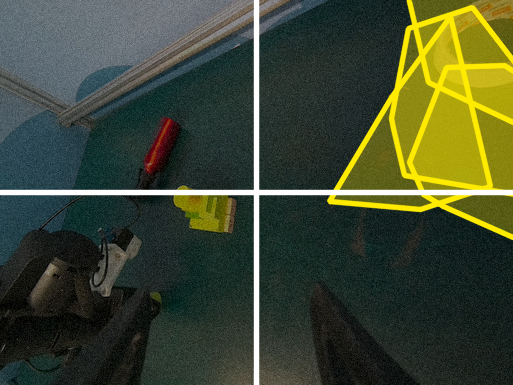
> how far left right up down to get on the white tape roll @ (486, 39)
Right: 29.9 centimeters; up: 9.7 centimeters
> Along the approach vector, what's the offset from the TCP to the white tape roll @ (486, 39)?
22.1 centimeters
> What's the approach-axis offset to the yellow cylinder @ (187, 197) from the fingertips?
20.4 centimeters
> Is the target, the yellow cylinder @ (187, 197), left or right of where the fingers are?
Left
